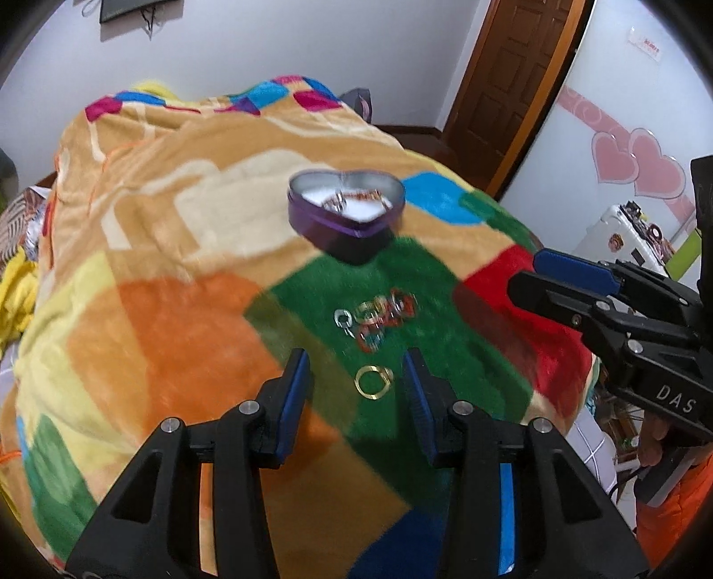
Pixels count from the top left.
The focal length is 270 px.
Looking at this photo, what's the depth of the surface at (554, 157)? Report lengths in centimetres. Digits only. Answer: 81.8
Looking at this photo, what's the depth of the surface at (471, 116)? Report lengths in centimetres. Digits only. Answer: 164.2
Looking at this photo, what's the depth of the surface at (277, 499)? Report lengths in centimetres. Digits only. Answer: 8.8
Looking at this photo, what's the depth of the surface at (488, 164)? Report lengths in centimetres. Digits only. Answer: 168.2
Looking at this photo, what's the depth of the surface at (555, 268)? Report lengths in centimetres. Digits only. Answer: 13.4
